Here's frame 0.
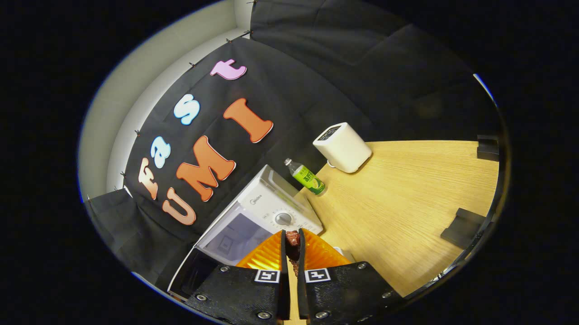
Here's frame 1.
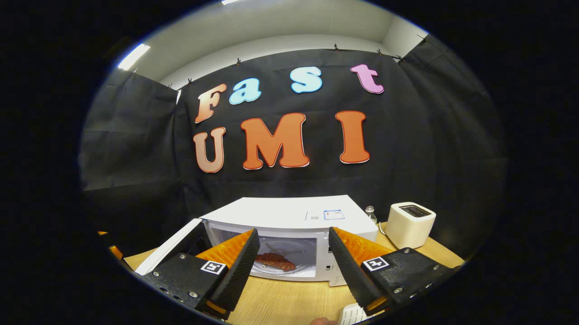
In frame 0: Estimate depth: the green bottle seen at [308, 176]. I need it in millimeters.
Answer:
502 mm
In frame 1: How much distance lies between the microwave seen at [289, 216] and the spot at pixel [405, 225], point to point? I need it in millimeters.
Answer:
382 mm
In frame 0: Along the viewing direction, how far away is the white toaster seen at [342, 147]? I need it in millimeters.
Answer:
411 mm
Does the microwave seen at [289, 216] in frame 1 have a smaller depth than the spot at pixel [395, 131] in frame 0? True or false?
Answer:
true
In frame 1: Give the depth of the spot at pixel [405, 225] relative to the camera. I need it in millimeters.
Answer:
319 mm
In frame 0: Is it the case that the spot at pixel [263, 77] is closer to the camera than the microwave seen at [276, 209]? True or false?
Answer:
false
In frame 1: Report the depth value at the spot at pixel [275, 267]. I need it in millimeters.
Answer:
318 mm
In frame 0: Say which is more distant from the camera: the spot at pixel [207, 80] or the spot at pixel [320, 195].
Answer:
the spot at pixel [207, 80]
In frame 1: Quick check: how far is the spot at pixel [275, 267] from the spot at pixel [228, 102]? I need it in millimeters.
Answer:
958 mm
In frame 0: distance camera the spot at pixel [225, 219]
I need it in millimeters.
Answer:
338 mm
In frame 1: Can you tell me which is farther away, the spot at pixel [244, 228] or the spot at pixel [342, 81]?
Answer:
the spot at pixel [342, 81]
